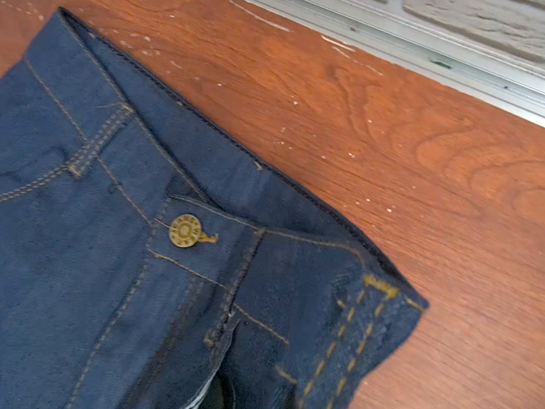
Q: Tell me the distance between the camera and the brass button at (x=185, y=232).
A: 23.3 cm
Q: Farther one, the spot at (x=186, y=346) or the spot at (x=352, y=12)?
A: the spot at (x=352, y=12)
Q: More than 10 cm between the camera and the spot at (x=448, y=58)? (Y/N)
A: Y
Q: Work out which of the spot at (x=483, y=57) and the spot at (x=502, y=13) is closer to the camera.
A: the spot at (x=502, y=13)
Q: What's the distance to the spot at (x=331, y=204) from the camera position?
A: 22.3 cm
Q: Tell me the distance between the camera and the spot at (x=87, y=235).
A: 25.3 cm
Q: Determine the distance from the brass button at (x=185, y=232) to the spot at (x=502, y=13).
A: 24.4 cm
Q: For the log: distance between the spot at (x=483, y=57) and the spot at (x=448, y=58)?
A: 2.6 cm
